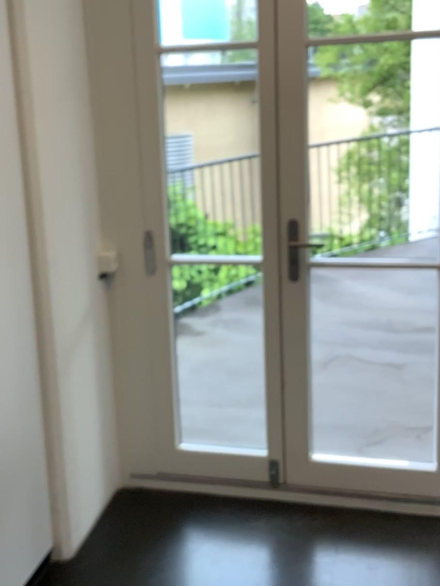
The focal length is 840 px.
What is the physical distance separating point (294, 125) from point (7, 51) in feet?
3.36

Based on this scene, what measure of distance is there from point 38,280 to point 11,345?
262 millimetres

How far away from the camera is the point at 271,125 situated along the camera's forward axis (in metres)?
2.93

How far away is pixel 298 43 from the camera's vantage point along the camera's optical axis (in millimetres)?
2880

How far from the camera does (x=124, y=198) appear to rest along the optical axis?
312 cm

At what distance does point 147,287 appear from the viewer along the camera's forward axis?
322 centimetres

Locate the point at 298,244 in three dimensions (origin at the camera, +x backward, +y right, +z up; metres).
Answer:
(-3.06, 0.29, 0.18)

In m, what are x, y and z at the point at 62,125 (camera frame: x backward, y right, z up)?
(-2.85, -0.54, 0.58)

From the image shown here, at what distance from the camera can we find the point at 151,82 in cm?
302

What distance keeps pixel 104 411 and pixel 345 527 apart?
1.01 meters

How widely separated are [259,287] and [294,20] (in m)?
0.95

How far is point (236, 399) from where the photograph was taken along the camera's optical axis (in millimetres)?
4118

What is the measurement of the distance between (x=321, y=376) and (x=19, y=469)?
2.11 metres

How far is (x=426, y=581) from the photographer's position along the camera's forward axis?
2.77 meters

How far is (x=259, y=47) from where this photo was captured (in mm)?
2878

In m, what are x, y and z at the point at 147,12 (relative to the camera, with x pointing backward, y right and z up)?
(-2.96, -0.26, 1.01)

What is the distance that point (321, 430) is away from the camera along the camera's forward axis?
388 cm
